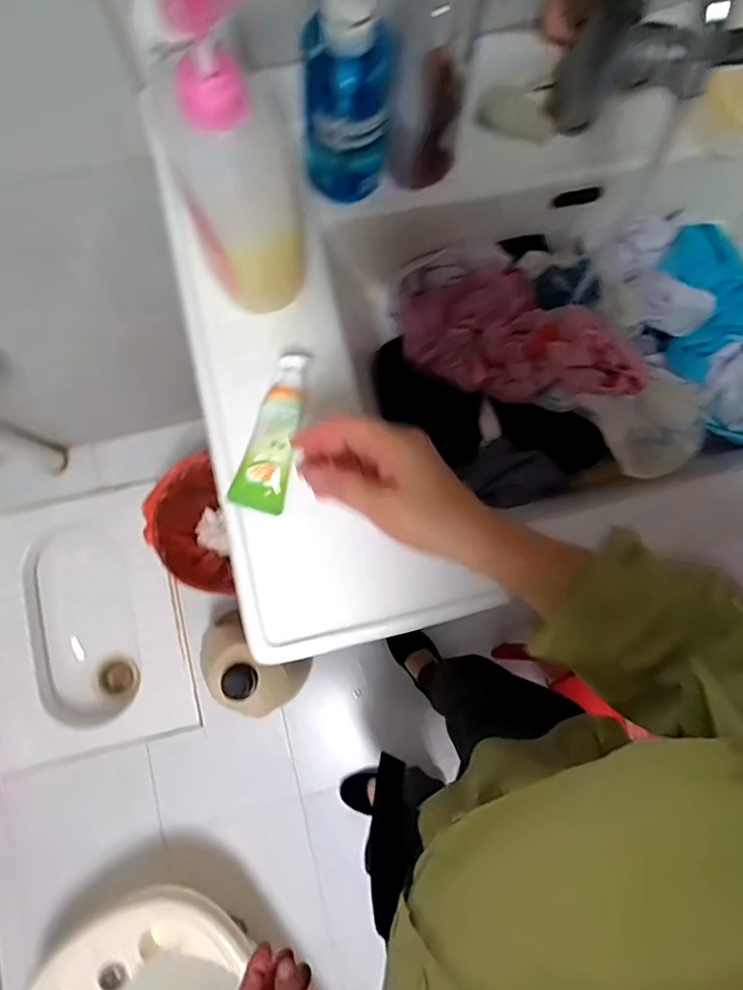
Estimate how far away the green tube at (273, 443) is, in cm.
44.4
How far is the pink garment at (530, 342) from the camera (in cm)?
52.0
